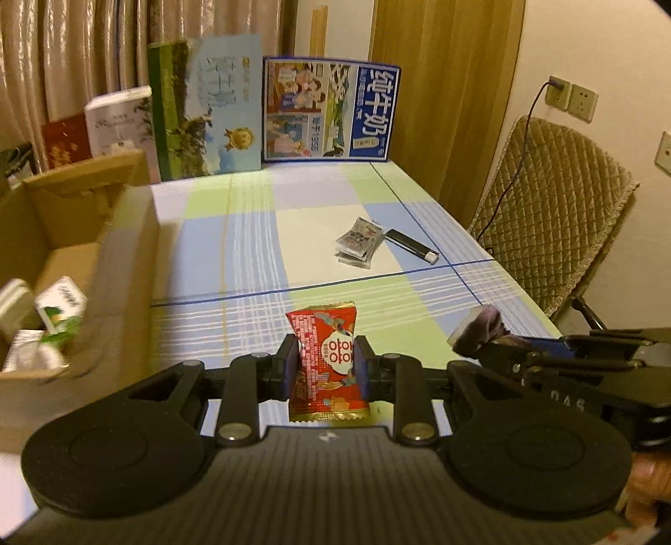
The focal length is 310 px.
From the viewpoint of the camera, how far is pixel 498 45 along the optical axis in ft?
2.14

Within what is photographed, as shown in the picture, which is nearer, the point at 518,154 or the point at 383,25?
the point at 383,25

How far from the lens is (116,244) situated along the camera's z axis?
211 millimetres

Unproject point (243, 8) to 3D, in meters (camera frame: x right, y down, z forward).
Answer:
(-0.386, -1.176, 1.031)

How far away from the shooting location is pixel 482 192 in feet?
3.30

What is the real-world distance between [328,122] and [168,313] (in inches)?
19.25

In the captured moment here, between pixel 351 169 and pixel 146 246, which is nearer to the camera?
pixel 146 246

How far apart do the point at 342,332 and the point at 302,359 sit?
0.082 ft

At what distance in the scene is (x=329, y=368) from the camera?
0.486 ft

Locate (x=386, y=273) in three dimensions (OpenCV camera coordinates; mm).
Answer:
(74, 10, 394)

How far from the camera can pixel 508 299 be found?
0.37 metres

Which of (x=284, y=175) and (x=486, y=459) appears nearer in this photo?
(x=486, y=459)

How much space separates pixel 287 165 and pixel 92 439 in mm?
635

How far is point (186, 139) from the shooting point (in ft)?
1.66

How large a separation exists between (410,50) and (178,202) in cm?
63.7

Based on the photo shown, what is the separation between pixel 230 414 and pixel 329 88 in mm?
627

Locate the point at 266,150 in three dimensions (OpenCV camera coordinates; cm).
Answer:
(-12.8, -24.0, 61.4)

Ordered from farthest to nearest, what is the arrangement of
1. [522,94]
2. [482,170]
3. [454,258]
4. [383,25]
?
[482,170], [522,94], [383,25], [454,258]

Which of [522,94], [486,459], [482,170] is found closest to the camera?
[486,459]

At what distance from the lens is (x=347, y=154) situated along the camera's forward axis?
65.8 centimetres

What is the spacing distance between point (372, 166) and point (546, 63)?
0.66 m

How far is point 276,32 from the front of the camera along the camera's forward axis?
1.12 m

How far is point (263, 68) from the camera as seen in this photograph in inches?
19.42
